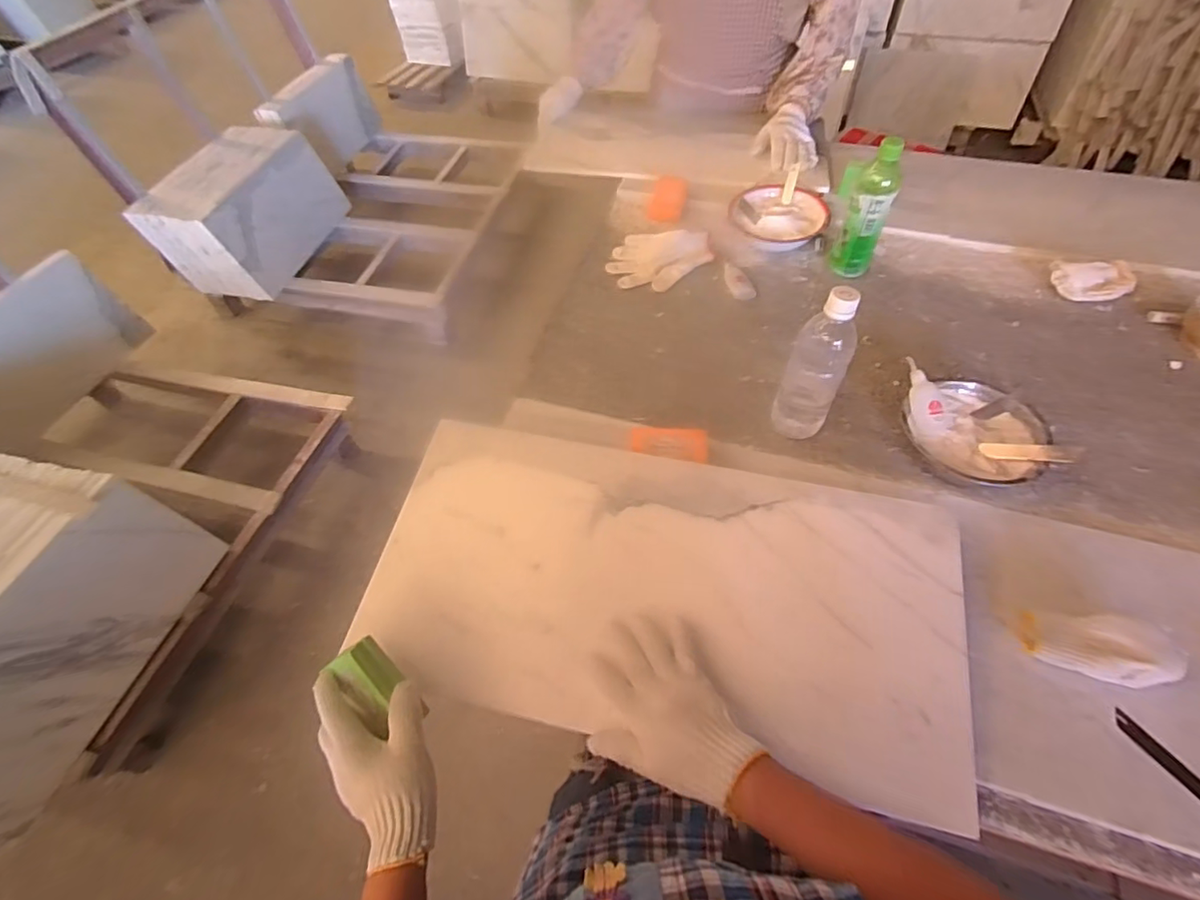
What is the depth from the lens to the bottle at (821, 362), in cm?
64.5
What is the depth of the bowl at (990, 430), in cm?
66.8
